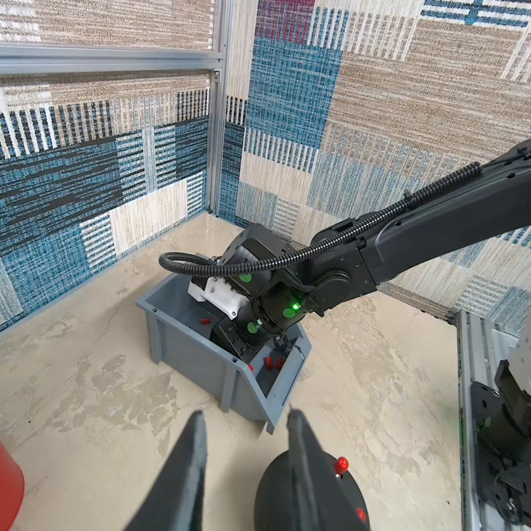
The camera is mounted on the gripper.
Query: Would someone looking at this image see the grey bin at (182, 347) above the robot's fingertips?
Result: Yes.
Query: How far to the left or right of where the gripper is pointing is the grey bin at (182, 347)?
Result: It's 10.0 cm left.
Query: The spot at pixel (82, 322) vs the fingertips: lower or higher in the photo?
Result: The spot at pixel (82, 322) is higher in the photo.
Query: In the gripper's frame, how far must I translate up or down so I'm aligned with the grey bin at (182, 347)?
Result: It's 22.4 cm down in the gripper's frame.
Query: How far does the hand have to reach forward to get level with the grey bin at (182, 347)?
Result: Approx. 27.7 cm.
